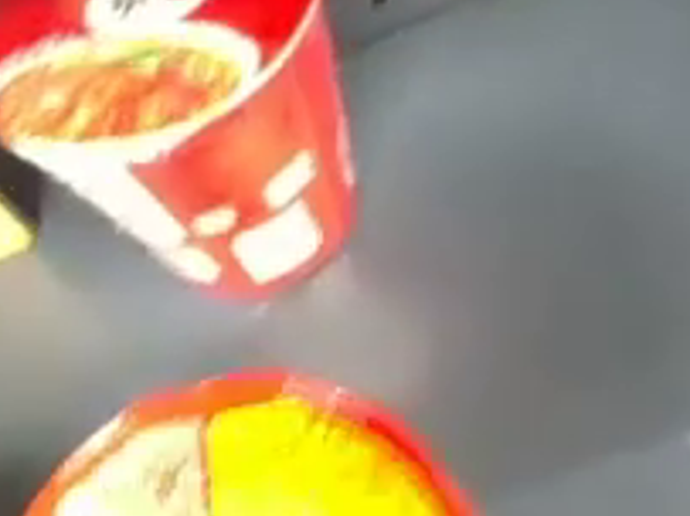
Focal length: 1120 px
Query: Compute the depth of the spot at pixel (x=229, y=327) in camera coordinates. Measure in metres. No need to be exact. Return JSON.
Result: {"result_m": 0.35}
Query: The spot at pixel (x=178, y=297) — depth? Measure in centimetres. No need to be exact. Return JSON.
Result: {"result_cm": 36}
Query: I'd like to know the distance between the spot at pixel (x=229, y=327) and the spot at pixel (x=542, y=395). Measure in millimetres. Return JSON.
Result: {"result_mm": 97}
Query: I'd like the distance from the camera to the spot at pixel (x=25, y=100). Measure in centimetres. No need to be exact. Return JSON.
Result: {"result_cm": 27}
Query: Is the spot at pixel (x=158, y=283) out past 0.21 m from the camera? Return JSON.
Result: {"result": true}
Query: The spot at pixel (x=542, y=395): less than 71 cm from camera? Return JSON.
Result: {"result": true}
